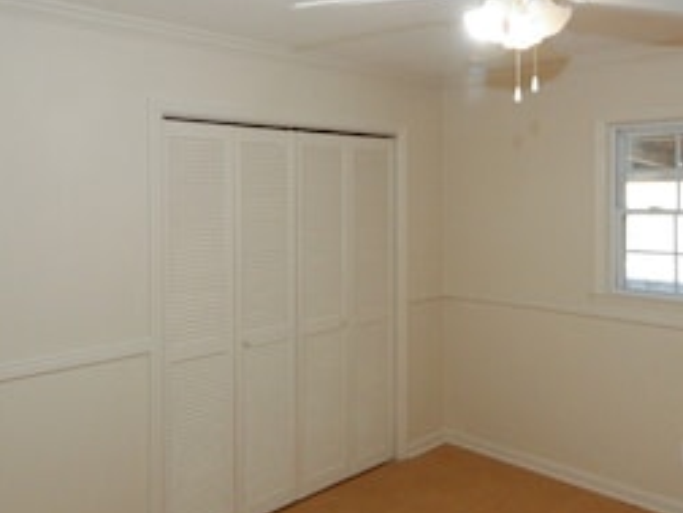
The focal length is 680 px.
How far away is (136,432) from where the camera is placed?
323 centimetres

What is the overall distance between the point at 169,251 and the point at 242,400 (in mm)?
894

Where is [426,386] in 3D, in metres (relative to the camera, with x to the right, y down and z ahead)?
(0.61, 0.88, 4.55)

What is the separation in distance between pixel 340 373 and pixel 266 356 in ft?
1.79

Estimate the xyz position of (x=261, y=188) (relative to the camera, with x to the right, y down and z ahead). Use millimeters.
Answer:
(-384, -357, 3617)

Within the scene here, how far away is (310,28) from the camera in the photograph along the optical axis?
10.3ft

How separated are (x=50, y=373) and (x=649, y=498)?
3029 millimetres

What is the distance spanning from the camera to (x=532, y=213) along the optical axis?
4029 mm

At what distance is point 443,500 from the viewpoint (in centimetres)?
379

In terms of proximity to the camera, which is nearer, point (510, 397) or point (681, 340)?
point (681, 340)

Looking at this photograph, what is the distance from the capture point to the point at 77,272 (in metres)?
3.01

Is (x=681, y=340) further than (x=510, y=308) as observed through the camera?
No

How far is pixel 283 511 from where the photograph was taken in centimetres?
378

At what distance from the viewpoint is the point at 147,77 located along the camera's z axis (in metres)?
3.13

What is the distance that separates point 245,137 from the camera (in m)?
3.52

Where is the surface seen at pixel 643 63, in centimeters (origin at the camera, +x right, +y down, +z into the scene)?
(163, -103, 341)

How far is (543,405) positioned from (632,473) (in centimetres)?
64

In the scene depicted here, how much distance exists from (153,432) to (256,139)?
150cm

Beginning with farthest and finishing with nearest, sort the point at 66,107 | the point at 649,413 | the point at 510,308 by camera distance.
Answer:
the point at 510,308 > the point at 649,413 > the point at 66,107

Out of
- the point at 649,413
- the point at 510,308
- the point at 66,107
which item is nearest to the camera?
the point at 66,107

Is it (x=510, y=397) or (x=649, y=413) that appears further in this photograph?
(x=510, y=397)

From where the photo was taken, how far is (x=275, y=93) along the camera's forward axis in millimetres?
3581

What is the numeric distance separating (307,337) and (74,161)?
1567 mm
